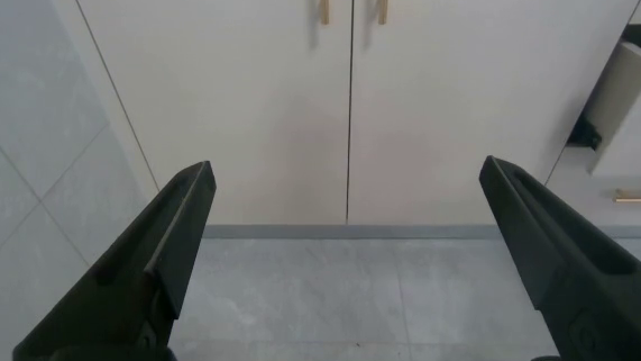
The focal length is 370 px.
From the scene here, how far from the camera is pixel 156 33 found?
57.5cm

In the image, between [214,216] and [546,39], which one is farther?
[214,216]

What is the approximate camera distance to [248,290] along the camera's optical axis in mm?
900

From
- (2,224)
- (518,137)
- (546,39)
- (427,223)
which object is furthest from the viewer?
(427,223)

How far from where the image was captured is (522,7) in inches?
20.96

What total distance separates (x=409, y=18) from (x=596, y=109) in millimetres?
373

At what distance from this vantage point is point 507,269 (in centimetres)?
90.2

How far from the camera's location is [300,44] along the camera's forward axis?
580mm

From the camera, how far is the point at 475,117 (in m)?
0.658

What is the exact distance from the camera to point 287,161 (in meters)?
0.744

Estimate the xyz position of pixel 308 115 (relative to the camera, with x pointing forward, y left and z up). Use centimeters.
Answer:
(66.8, 2.4, 11.7)

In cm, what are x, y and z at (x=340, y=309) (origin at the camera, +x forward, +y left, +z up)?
(85.3, -4.5, -30.1)

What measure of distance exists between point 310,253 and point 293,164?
0.323 meters

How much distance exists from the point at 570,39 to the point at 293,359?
769 millimetres

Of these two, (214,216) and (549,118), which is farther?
(214,216)

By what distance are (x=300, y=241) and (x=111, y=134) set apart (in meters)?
0.524

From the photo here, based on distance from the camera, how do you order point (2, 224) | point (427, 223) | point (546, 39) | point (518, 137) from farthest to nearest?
point (427, 223) → point (518, 137) → point (546, 39) → point (2, 224)

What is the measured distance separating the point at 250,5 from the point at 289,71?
11.4 centimetres

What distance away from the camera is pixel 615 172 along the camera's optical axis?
65.5 cm

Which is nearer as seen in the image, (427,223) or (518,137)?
(518,137)

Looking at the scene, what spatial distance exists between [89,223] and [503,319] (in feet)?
2.831

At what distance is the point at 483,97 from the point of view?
632 millimetres

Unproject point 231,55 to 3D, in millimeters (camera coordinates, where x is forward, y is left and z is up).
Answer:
(595, 144, 200)
